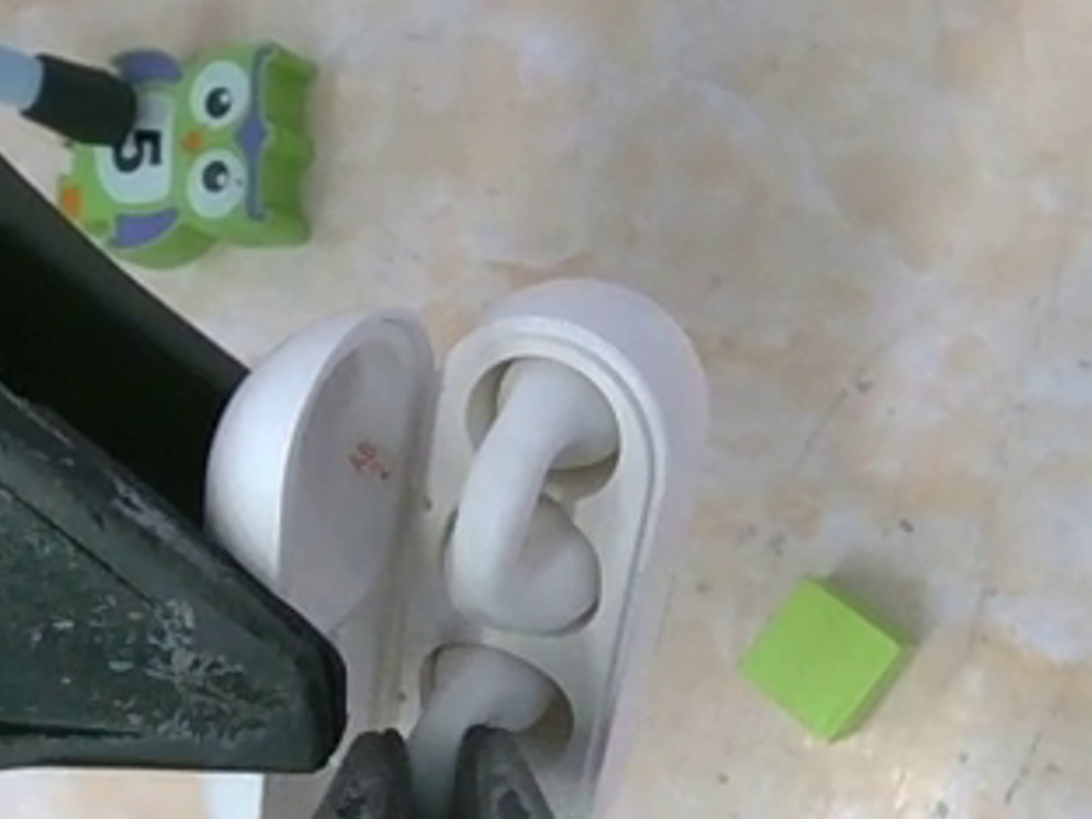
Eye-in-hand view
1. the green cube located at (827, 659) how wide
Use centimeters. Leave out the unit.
2.6
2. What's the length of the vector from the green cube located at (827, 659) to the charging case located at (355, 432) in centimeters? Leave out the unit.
19.7
